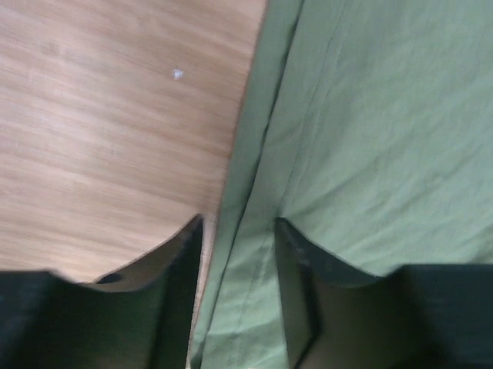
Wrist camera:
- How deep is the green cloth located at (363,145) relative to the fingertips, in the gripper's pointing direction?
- approximately 0.027 meters
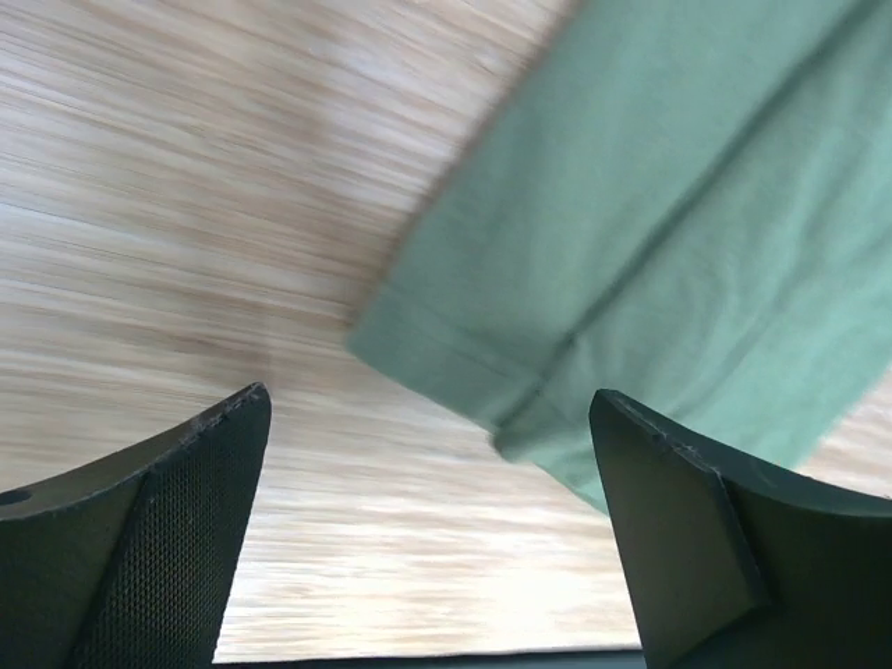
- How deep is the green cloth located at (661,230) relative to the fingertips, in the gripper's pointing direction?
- approximately 0.055 meters
